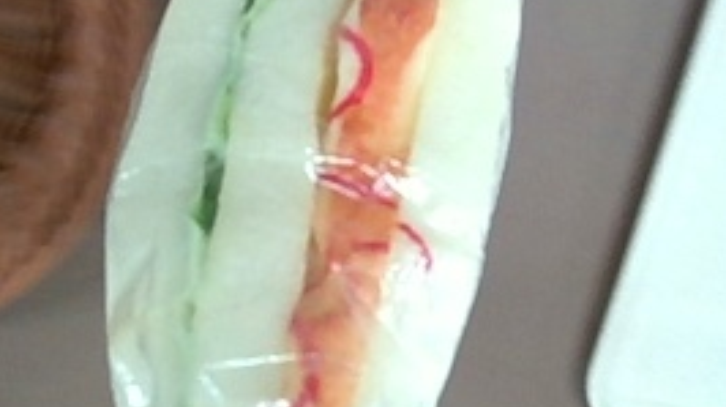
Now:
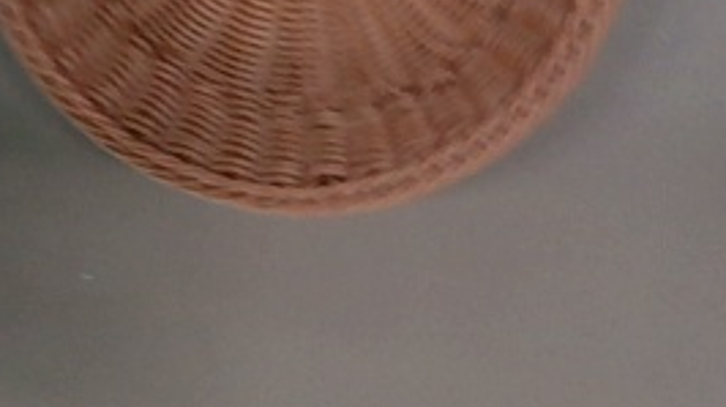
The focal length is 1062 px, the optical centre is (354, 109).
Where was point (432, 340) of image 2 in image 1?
out of view
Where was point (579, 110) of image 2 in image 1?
hidden
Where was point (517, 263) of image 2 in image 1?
out of view
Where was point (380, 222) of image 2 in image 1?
out of view
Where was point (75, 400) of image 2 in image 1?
out of view
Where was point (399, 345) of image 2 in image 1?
out of view
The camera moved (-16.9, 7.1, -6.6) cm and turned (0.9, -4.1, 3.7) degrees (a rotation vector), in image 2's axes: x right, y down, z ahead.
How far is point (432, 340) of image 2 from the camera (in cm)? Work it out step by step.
In image 1: out of view, so can't triangulate
Depth ≈ 57.2 cm
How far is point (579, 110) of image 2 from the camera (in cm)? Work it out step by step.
In image 1: hidden, so can't triangulate
Depth ≈ 52.7 cm
